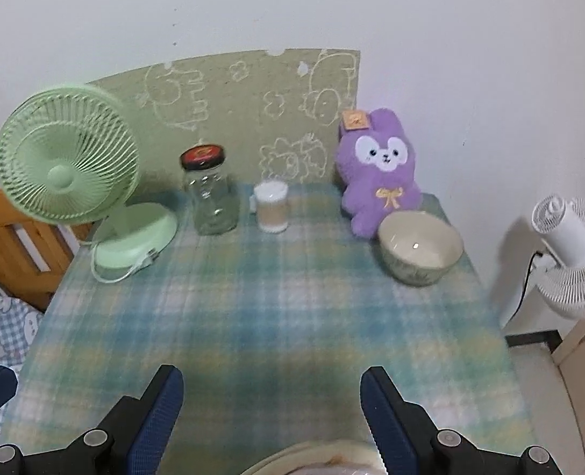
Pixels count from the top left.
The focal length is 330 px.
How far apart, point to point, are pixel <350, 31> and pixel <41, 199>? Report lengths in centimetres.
approx. 52.8 centimetres
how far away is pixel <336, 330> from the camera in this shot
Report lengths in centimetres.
approx. 40.6 centimetres
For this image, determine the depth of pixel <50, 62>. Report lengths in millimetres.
approx. 436 millimetres
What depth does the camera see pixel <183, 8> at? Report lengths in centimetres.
approx. 42.6 centimetres
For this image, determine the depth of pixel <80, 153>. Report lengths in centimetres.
approx. 33.7 centimetres
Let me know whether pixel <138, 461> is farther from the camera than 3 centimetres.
yes
